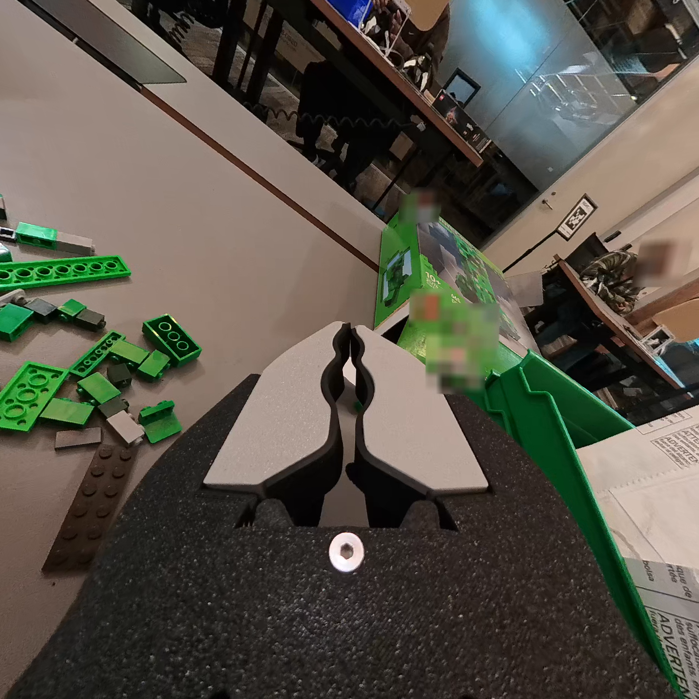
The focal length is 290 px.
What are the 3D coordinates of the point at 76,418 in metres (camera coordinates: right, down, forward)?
(-0.127, 0.032, 0.137)

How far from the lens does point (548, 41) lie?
2539 millimetres

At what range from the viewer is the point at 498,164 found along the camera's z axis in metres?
3.18

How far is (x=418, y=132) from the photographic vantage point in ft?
4.34

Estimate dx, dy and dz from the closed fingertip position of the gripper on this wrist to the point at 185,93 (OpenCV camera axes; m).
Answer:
(-0.211, -0.318, 0.232)

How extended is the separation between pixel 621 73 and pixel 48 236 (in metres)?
4.26

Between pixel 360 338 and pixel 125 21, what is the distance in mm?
585

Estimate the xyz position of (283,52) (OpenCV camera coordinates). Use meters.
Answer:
(-0.672, -3.001, 2.968)

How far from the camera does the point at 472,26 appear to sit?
255.3 cm

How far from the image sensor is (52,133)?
0.23 metres

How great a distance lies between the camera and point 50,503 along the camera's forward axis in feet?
0.40

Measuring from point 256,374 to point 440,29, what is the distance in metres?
2.15

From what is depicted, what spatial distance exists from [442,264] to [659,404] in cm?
182.5

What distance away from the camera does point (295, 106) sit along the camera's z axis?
2.96 m

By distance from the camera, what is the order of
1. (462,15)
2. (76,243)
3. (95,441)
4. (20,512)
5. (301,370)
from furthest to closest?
(462,15), (76,243), (95,441), (20,512), (301,370)

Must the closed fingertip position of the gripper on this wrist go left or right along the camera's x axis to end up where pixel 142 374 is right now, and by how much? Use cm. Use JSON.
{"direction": "left", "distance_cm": 11.7}

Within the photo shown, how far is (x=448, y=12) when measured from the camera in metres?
1.48

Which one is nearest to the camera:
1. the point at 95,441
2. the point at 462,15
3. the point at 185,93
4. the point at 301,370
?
the point at 301,370

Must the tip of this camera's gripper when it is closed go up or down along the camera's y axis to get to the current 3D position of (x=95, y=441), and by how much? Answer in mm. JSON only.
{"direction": "down", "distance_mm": 53}

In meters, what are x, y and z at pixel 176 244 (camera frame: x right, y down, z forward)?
(-0.139, -0.085, 0.236)

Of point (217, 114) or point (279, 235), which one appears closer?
point (279, 235)

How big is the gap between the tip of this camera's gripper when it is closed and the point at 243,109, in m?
0.50

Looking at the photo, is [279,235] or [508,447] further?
[279,235]

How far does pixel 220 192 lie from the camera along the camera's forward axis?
305 mm

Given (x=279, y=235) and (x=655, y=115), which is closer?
(x=279, y=235)

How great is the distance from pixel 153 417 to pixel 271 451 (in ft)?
0.41

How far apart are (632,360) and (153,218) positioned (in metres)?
2.77
